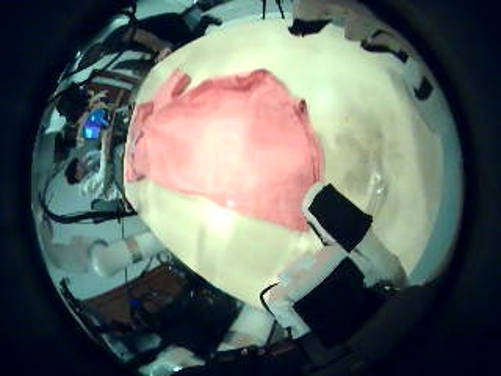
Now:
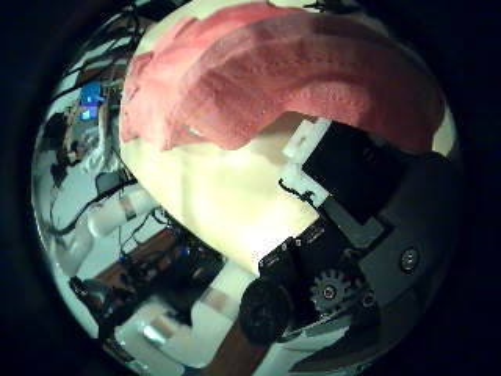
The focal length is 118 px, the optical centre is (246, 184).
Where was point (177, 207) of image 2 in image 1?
[190, 256]
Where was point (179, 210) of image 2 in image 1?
[192, 259]
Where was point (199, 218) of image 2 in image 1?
[220, 270]
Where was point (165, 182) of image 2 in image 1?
[180, 233]
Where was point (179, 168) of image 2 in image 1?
[200, 225]
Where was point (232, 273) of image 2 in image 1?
[252, 316]
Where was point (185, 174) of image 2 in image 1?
[208, 232]
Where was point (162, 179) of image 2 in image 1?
[177, 230]
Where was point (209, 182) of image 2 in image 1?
[235, 242]
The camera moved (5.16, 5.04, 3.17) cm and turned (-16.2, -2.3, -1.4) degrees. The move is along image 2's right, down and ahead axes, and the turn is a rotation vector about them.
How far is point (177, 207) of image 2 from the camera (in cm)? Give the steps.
In image 1: (190, 256)
Lens distortion: too large to triangulate
Estimated depth ≈ 28.7 cm
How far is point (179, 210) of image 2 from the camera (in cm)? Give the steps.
In image 1: (192, 259)
Lens distortion: too large to triangulate
Estimated depth ≈ 29.0 cm
